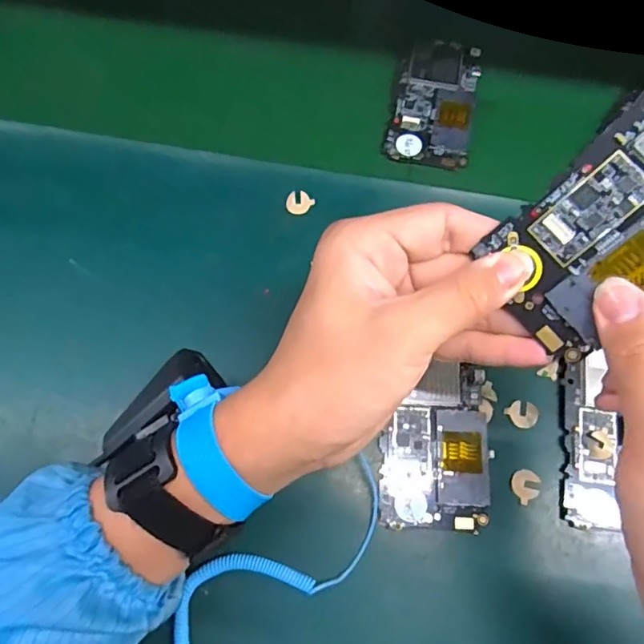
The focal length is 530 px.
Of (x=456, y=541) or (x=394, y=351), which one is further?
(x=456, y=541)

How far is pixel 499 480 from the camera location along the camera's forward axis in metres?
0.328

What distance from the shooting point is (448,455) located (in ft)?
1.069

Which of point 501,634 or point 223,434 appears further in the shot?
point 501,634

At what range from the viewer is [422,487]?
32.3cm

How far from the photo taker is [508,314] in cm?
23.4

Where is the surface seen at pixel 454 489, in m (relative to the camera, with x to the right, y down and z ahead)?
(0.081, 0.102, 0.321)

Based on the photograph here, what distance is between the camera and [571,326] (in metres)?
0.224

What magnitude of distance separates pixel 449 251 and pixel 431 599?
20.7 centimetres

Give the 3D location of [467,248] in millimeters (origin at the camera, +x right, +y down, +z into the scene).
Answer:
(65, -33, 234)

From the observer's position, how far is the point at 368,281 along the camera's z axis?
8.73 inches

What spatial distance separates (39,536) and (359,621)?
0.586 feet

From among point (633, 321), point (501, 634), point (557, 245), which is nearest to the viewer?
point (633, 321)

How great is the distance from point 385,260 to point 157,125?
282mm

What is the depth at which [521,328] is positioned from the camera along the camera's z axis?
234 mm

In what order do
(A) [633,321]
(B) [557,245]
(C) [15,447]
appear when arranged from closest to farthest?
(A) [633,321] < (B) [557,245] < (C) [15,447]

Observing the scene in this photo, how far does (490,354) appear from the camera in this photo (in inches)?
9.45

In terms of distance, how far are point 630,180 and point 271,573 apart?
0.271 m

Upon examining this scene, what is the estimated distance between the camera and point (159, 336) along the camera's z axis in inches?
14.26

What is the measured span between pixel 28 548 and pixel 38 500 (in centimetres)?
2.3

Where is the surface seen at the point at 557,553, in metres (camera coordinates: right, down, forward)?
(0.140, 0.138, 0.313)

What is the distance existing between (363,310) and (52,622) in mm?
178

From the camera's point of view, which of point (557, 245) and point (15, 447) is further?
point (15, 447)
